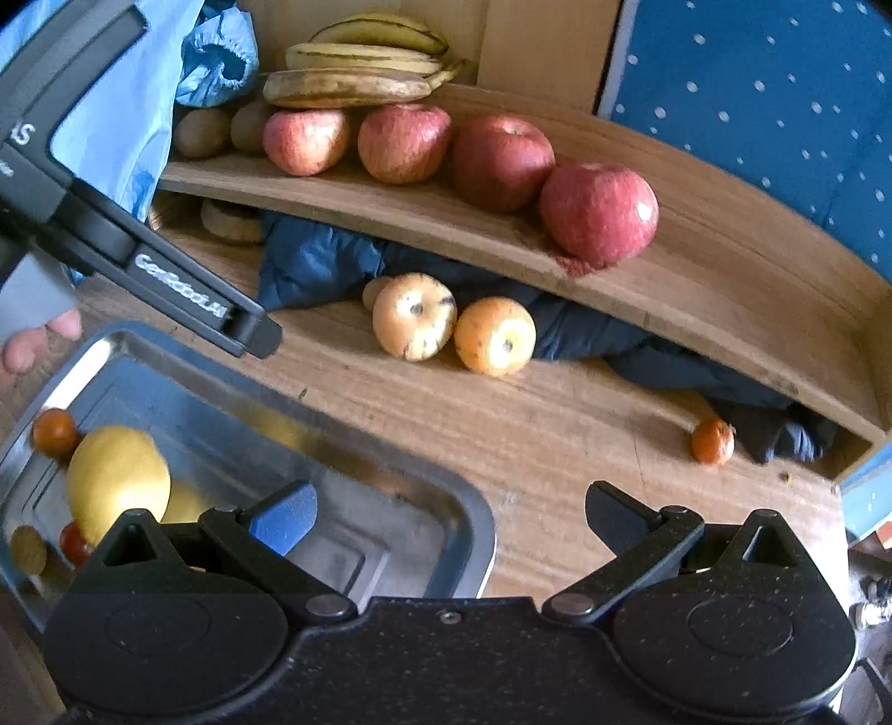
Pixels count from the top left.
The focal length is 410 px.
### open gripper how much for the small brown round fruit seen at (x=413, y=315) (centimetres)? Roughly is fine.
5 cm.

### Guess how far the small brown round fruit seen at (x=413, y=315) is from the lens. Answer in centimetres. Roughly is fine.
22 cm.

